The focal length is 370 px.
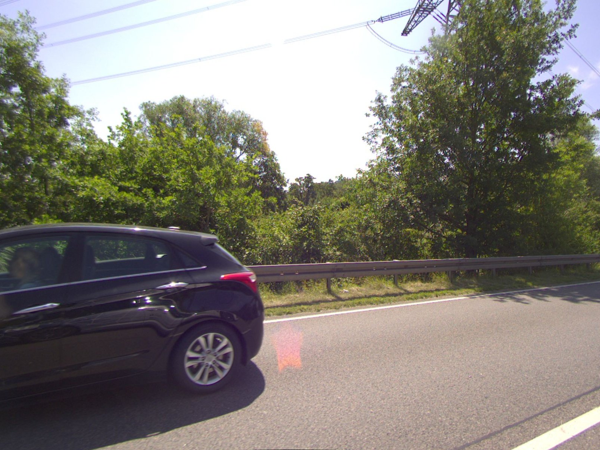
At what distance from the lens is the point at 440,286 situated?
9122 mm

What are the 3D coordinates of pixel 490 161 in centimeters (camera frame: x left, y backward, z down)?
(-659, -1286, -210)

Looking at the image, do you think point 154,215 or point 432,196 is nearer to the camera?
point 154,215

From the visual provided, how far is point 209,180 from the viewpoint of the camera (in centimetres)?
1055

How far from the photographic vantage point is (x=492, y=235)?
13.6 meters

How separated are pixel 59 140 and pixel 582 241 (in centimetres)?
2397

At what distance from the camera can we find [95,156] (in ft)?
36.9

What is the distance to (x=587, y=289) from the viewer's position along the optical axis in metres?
9.52

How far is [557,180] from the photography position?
1883cm

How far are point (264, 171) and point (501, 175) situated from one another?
22010 mm

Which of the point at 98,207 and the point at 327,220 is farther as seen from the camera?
the point at 327,220

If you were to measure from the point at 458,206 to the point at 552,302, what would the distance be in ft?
16.6

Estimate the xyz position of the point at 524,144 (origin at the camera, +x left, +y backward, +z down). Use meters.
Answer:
(-8.04, -13.34, -2.76)

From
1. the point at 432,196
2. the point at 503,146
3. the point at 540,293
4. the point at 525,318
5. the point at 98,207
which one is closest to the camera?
the point at 525,318

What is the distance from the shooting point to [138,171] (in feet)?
35.4

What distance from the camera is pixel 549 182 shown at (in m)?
16.3

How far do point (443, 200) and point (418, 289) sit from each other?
472cm

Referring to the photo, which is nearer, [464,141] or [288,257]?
[288,257]

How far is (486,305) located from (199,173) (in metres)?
8.03

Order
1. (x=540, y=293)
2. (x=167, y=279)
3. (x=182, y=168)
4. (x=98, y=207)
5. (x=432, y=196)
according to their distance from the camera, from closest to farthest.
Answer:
1. (x=167, y=279)
2. (x=540, y=293)
3. (x=98, y=207)
4. (x=182, y=168)
5. (x=432, y=196)

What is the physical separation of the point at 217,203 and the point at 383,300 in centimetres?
486

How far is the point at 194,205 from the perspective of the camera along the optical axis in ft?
36.4

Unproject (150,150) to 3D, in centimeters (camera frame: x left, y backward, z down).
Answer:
(413, -1013, -197)
